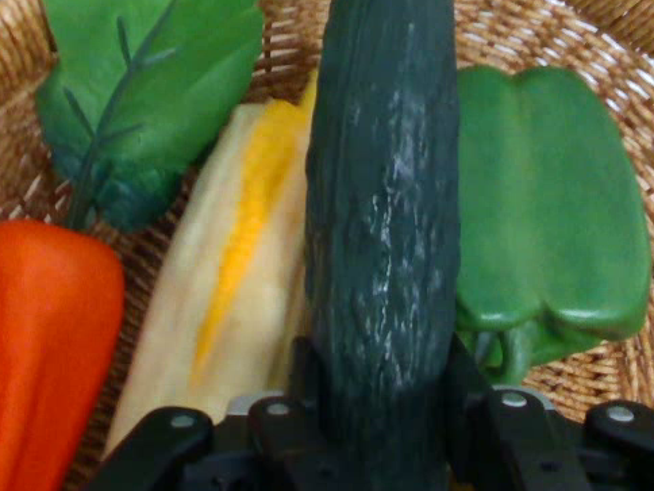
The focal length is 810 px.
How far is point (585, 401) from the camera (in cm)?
26.6
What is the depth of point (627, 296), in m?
0.204
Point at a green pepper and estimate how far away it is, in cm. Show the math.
Pixel: (545, 221)
Edge pixels: (554, 68), (554, 360)
Size in pixels = 360 - 68 = 292 px
Physical size ≈ 8.0 cm
Distance from the camera = focal length × physical size / size in pixels = 810 × 8.0 / 292 = 22.2 cm
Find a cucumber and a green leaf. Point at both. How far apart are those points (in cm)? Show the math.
Cucumber: pixel (381, 221), depth ≈ 16.7 cm
Green leaf: pixel (153, 79), depth ≈ 22.0 cm
Gap across the image ≈ 6.7 cm
Depth gap = 22.0 - 16.7 = 5.3 cm
Distance = √(gap across the image² + depth gap²) = √(6.7² + 5.3²) = 8.5 cm
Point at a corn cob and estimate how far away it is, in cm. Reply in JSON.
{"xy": [226, 288], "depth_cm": 20.6}
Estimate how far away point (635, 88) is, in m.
0.248
